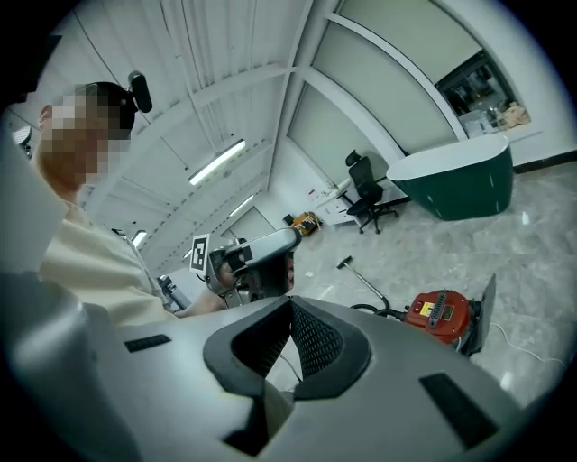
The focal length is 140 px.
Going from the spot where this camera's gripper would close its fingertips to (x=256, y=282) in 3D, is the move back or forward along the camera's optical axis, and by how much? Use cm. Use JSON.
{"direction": "forward", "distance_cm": 8.2}

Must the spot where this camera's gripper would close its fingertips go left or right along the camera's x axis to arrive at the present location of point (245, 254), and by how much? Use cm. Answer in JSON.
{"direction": "left", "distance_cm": 5.2}

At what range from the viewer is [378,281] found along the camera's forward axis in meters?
1.15

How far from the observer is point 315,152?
2838 millimetres

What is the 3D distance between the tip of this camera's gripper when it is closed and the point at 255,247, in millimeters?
89

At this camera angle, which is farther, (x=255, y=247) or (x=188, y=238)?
(x=188, y=238)

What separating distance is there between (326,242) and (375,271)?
1.75m

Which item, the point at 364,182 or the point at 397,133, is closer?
the point at 397,133

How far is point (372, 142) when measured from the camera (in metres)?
1.56

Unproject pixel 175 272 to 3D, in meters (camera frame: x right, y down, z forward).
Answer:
(-4.209, 1.578, 4.094)

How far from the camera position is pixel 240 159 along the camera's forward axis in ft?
9.53

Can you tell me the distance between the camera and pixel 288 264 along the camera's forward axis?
0.652ft

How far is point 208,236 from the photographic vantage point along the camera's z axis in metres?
0.20

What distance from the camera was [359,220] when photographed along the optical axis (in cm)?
241.8

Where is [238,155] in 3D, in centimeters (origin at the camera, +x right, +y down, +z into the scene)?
(-116.1, -173.4, 282.6)

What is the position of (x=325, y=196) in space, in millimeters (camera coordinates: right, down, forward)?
(889, -818, 3142)

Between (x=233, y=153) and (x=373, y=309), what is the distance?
114.18 inches

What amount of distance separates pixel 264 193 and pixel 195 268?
18.895 ft

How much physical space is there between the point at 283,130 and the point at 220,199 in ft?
9.02

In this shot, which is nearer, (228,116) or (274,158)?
(228,116)

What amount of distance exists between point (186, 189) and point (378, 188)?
3482 millimetres

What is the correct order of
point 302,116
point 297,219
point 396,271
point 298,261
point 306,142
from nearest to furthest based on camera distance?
point 396,271
point 302,116
point 306,142
point 298,261
point 297,219

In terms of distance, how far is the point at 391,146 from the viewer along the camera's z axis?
1406 millimetres

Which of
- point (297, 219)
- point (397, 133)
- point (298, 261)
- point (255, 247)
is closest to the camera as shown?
point (255, 247)

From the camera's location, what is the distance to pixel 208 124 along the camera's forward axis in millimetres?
1547

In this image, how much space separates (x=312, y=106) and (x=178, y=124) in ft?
7.04

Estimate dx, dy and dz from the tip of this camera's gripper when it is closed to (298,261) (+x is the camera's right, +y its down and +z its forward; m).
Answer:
(0.266, 0.726, 3.295)
